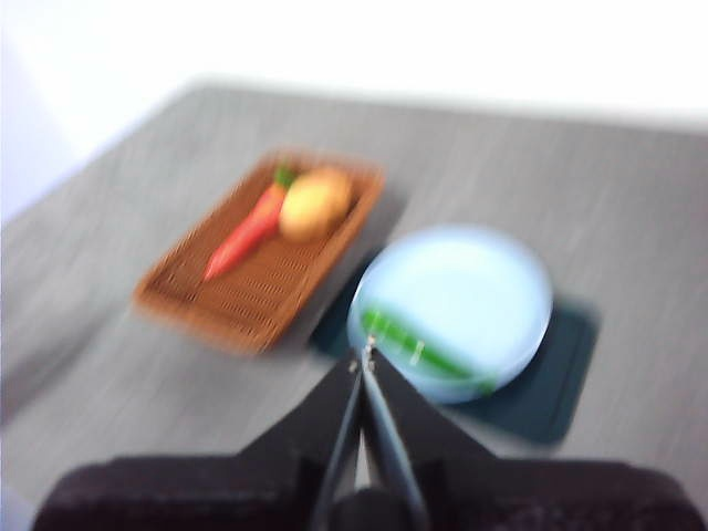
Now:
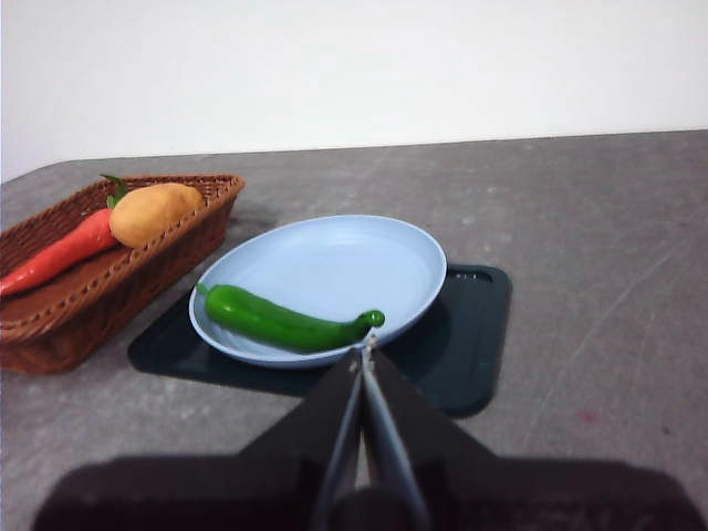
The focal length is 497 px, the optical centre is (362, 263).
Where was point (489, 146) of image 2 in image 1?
[617, 124]
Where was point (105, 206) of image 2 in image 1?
[273, 184]
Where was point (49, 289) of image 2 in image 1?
[242, 262]
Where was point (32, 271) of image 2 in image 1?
[232, 251]
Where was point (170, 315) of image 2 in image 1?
[334, 306]
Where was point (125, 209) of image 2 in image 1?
[295, 205]
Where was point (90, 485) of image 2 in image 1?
on the gripper
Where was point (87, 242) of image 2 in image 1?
[266, 225]
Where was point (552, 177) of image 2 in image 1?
[670, 188]
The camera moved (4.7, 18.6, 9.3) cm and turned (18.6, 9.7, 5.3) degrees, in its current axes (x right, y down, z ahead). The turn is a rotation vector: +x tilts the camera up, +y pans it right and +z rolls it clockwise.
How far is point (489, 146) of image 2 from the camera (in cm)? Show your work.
Match in image 1: (617, 124)
Lens distortion: small
With the camera's turn undone = (617, 124) rotated by (-18.6, -9.7, -5.3) degrees = (505, 276)
Shift in y = 276 - 146 = 130 px
Pixels from centre = 276 - 263 = 13 px
Depth = (focal length × move down - pixels from centre × move ahead) / shift = (497 × 18.6 - 13 × 9.3) / 130 = (9244.2 - 120.9) / 130 = 9123.3 / 130 = 70.2 cm
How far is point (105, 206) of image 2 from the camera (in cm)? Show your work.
Match in image 1: (273, 184)
Lens distortion: small
With the camera's turn undone = (273, 184) rotated by (-18.6, -9.7, -5.3) degrees = (182, 360)
Shift in y = 360 - 206 = 154 px
Pixels from centre = 360 - 263 = 97 px
Depth = (focal length × move down - pixels from centre × move ahead) / shift = (497 × 18.6 - 97 × 9.3) / 154 = (9244.2 - 902.1) / 154 = 8342.1 / 154 = 54.2 cm
